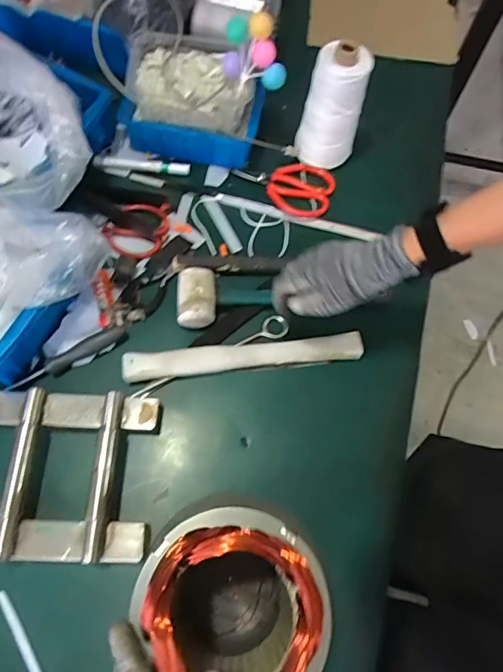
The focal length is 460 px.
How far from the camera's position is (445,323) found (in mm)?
1408

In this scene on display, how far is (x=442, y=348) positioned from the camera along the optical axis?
140.0cm

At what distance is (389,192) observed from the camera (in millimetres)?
753

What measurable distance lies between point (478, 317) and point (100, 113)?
1217 millimetres

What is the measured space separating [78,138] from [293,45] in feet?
1.461

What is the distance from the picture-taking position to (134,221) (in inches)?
25.15

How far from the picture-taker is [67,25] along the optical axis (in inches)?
25.74

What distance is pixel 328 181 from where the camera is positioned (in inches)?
26.85

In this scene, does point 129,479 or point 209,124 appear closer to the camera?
point 129,479

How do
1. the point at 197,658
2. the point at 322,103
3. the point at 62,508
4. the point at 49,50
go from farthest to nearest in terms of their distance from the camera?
1. the point at 49,50
2. the point at 322,103
3. the point at 62,508
4. the point at 197,658

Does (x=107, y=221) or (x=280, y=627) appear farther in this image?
(x=107, y=221)

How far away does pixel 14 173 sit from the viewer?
0.566m

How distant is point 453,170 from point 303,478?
4.588 feet

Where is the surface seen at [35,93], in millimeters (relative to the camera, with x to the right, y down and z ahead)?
(-251, -282, 532)

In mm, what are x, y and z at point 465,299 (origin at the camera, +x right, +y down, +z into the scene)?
(653, -110, 1399)

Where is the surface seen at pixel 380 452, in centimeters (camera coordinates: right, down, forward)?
(15.5, 14.0, 55.2)

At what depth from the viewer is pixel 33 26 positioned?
0.674 m

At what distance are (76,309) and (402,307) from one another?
1.371 ft

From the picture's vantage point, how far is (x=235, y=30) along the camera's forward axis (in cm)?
55.8

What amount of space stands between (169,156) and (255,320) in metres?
0.295

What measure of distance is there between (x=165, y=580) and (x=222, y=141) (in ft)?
1.765

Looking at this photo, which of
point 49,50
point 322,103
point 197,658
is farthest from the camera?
point 49,50

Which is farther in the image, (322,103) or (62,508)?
(322,103)
